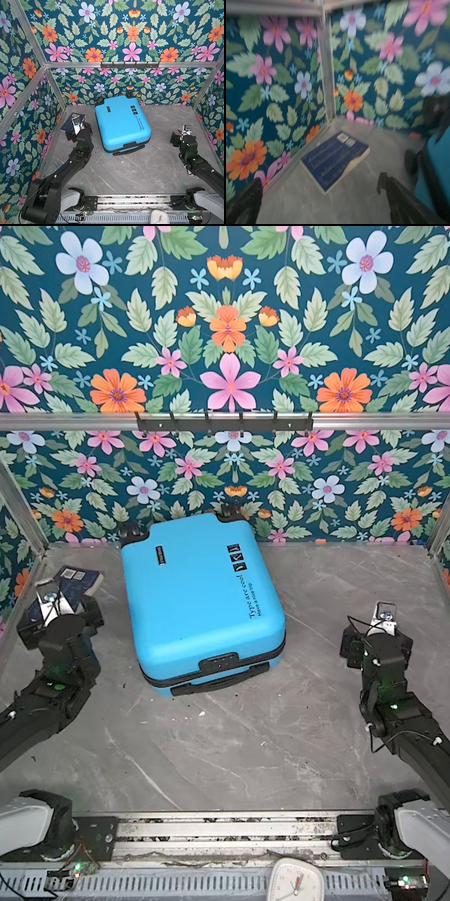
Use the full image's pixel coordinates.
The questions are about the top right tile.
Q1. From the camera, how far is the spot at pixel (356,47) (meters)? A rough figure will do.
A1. ~0.45 meters

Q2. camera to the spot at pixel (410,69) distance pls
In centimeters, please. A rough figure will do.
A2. ~41 centimeters

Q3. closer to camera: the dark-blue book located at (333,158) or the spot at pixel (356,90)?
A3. the dark-blue book located at (333,158)

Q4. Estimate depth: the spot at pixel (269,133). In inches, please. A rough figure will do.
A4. ~14 inches

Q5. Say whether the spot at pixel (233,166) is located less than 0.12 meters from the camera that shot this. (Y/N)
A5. N

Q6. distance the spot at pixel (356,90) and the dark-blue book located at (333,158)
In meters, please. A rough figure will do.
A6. ~0.27 meters

